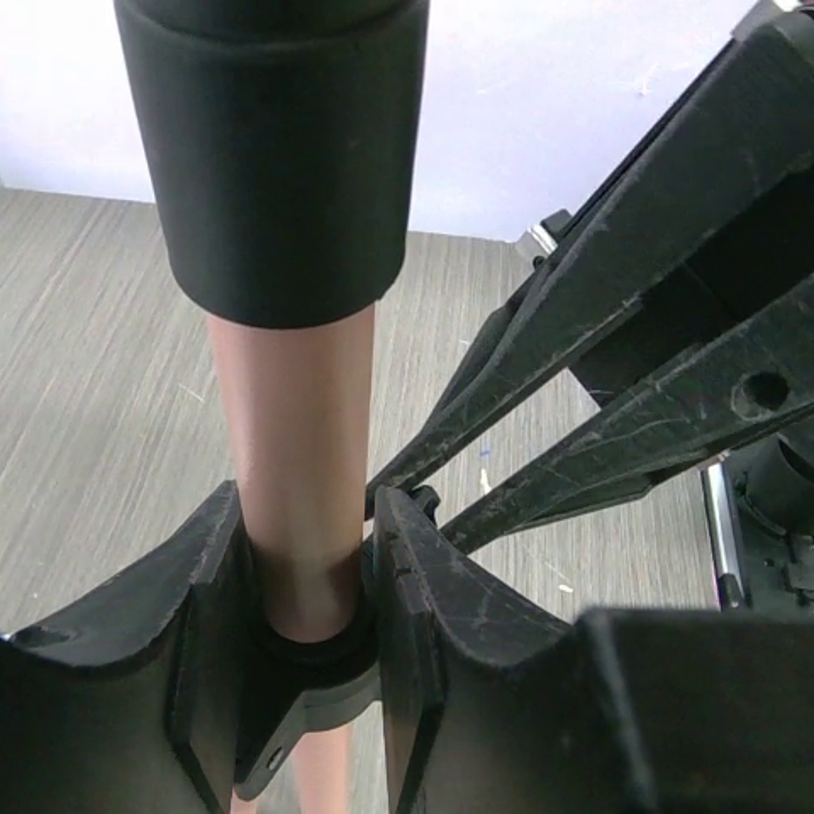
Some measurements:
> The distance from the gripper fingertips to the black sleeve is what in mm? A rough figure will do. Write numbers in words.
one hundred one millimetres
